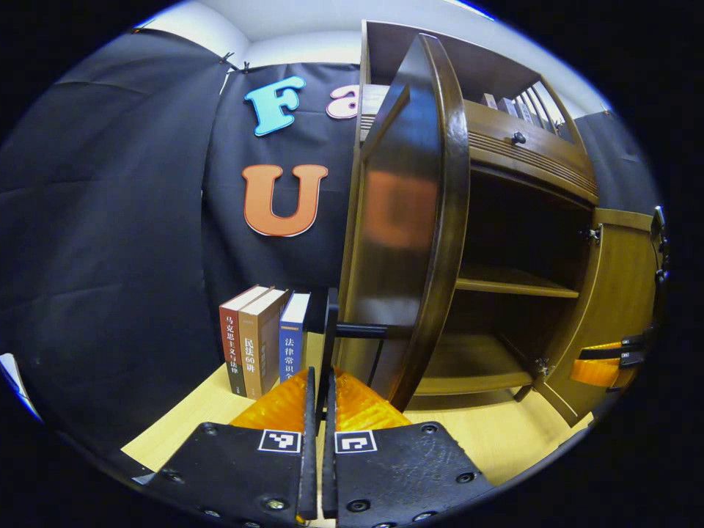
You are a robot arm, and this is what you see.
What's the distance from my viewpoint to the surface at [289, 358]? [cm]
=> Estimated at 40.2 cm.
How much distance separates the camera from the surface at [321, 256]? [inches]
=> That's 35.0 in.
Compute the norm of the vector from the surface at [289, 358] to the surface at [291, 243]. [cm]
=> Roughly 56.4 cm in a straight line.
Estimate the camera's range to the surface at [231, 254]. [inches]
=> Roughly 33.5 in from the viewpoint.
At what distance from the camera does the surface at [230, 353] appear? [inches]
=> Looks like 15.9 in.
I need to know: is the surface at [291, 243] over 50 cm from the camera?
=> Yep.
